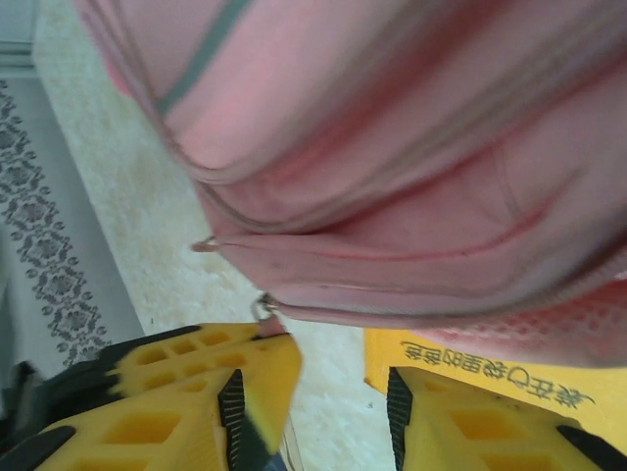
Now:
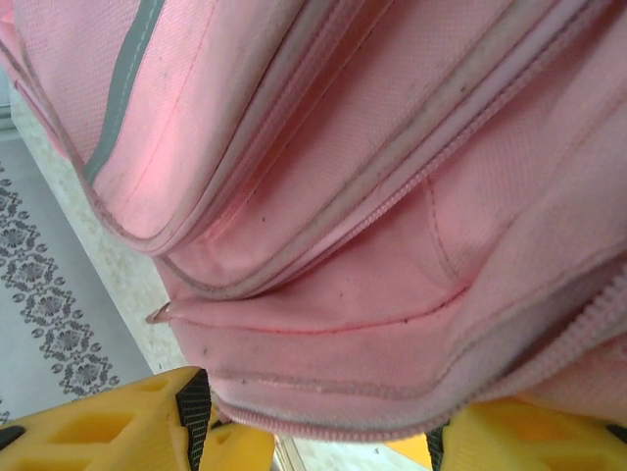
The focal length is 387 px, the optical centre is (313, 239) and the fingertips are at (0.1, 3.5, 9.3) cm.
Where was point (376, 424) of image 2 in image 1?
[454, 311]
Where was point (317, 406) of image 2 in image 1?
[397, 302]
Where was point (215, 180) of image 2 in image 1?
[315, 116]
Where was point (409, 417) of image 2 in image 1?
[485, 304]
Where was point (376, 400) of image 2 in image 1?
[453, 298]
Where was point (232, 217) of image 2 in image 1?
[306, 159]
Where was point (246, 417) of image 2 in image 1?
[320, 313]
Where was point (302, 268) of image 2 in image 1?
[372, 205]
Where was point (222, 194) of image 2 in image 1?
[318, 130]
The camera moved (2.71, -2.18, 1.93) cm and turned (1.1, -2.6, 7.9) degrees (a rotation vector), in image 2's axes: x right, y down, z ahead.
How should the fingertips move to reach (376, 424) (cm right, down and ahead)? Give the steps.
Same point in image 1: (454, 311)
Lens distortion: small
Corrected for the turn = (454, 311) rotated by (-1.1, 2.6, -7.9) degrees = (484, 298)
Parallax in y = 298 - 424 = -126 px
Pixels from centre = 298 - 239 = 59 px
Depth = (focal length * move down - pixels from centre * move ahead) / parallax = (387 * (-2.18) - 59 * 1.93) / (-126) = (-843.66 - 113.87) / (-126) = -957.53 / (-126) = 7.6 cm
Right of the camera = (x - centre x) * depth / focal length = (376 - 313) * 7.6 / 387 = 1.2 cm
Down from the camera = (y - centre y) * depth / focal length = (424 - 239) * 7.6 / 387 = 3.6 cm
Offset = (right, down, depth) - fingertips = (1.2, 3.6, 7.6) - (0.1, 3.5, 9.3) = (1.1, 0.1, -1.7) cm
Between the fingers? yes
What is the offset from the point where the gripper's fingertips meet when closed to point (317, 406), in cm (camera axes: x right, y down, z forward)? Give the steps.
Same point in image 1: (397, 302)
Lens distortion: small
Corrected for the turn = (397, 302) rotated by (-1.1, 2.6, -7.9) degrees = (424, 297)
Parallax in y = 297 - 406 = -109 px
Pixels from centre = 297 - 239 = 58 px
Depth = (focal length * move down - pixels from centre * move ahead) / parallax = (387 * (-2.18) - 58 * 1.93) / (-109) = (-843.66 - 111.94) / (-109) = -955.6 / (-109) = 8.8 cm
Right of the camera = (x - centre x) * depth / focal length = (317 - 313) * 8.8 / 387 = 0.1 cm
Down from the camera = (y - centre y) * depth / focal length = (406 - 239) * 8.8 / 387 = 3.8 cm
Offset = (right, down, depth) - fingertips = (0.1, 3.8, 8.8) - (0.1, 3.5, 9.3) = (0.0, 0.3, -0.5) cm
Between the fingers? yes
